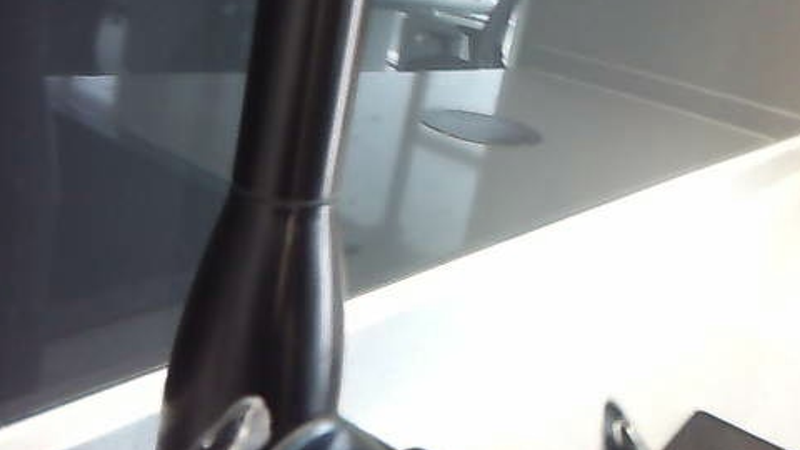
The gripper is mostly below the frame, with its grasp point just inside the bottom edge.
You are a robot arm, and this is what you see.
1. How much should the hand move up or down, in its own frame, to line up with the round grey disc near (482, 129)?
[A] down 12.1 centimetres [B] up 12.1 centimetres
[A]
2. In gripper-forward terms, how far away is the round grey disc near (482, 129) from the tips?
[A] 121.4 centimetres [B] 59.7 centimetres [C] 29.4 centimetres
[C]
